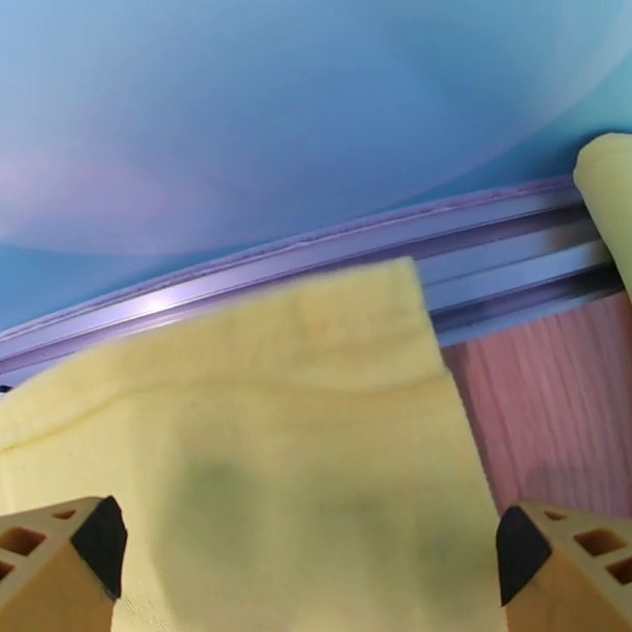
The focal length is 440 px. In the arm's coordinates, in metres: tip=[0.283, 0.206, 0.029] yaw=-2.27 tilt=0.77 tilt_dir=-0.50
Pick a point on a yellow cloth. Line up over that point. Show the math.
Yellow cloth: pixel (281, 440)
Where the gripper would land: (337, 518)
Gap right in the picture ≈ -0.016 m
Gap up in the picture ≈ 0.022 m
Picture right, in the arm's axes = (cos(yaw), sin(yaw)) = (cos(-2.27), sin(-2.27)) = (-0.644, -0.765)
Picture up, in the arm's axes = (-sin(yaw), cos(yaw)) = (0.765, -0.644)
Move = gap right · picture right + gap up · picture up = -0.016 · (-0.644, -0.765) + 0.022 · (0.765, -0.644) = (0.027, -0.002) m
Goal = tip + move = (0.283, 0.206) + (0.027, -0.002) = (0.310, 0.204) m
Length of the move = √(0.027² + (-0.002)²) = 0.027 m
Already lined up (within 0.02 m)? 0.027 ≥ 0.02, so no
